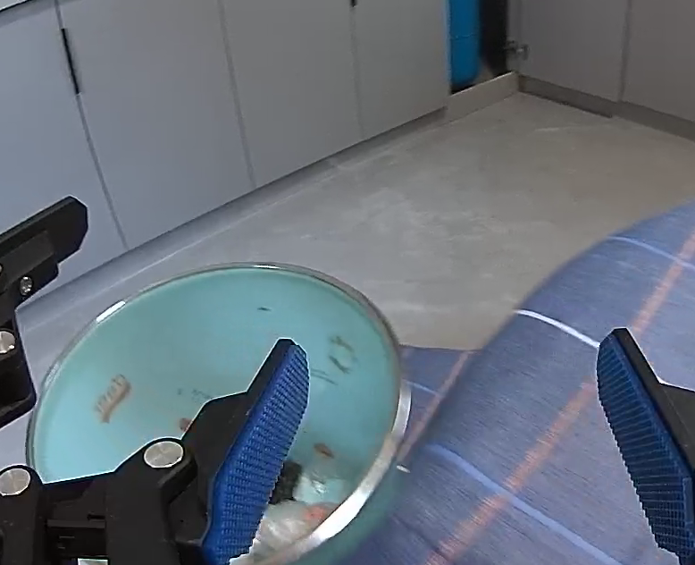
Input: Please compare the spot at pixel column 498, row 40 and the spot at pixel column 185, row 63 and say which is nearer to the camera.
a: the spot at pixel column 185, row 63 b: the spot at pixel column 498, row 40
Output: a: the spot at pixel column 185, row 63
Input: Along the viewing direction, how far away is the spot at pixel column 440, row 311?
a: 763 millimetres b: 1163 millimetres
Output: b: 1163 millimetres
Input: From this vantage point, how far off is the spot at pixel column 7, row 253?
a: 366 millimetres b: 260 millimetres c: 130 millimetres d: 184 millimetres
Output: c: 130 millimetres
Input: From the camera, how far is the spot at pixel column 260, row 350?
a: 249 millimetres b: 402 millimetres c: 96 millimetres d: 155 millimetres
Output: b: 402 millimetres
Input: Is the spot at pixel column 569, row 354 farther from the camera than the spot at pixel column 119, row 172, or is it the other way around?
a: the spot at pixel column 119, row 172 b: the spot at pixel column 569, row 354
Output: a: the spot at pixel column 119, row 172
